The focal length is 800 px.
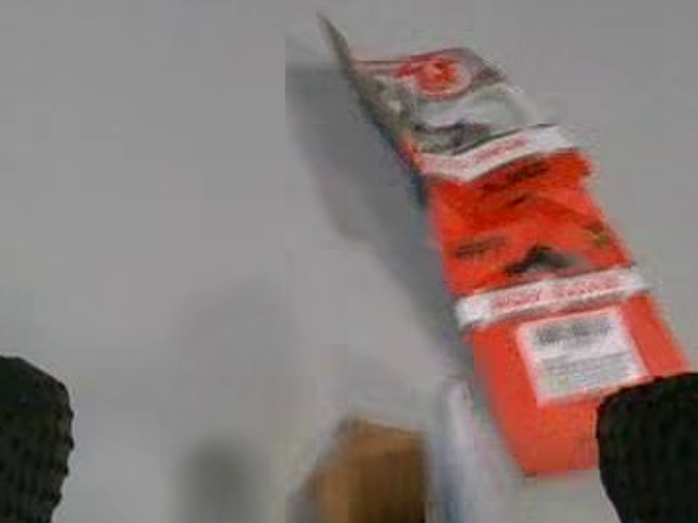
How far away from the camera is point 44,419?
3.41 inches

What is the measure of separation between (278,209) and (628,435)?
0.134 m

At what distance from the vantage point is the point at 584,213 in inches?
8.43

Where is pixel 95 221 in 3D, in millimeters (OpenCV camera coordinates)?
(-64, -10, 199)

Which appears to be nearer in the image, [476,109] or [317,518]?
[317,518]

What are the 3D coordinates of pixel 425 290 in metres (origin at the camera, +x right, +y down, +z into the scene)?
(0.019, 0.007, 0.203)

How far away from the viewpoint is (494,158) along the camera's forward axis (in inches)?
8.77

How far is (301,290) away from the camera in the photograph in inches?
7.74

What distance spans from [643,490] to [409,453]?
80mm

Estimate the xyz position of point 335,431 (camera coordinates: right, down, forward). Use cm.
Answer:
(-0.3, 3.7, 17.0)

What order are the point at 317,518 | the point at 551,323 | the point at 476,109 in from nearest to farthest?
the point at 317,518 → the point at 551,323 → the point at 476,109

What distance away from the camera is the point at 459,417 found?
0.582ft

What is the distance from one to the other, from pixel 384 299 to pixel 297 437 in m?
0.046

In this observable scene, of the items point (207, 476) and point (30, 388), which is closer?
point (30, 388)

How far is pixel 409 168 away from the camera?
22.5 centimetres

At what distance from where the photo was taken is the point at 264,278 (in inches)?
7.75

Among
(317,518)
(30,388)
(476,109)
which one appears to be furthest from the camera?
(476,109)

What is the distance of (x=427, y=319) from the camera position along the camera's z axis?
0.644ft

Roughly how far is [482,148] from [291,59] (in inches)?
2.92

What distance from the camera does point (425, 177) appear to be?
0.215 m

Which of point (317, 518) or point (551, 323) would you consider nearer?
point (317, 518)

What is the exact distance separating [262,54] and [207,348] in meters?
0.120
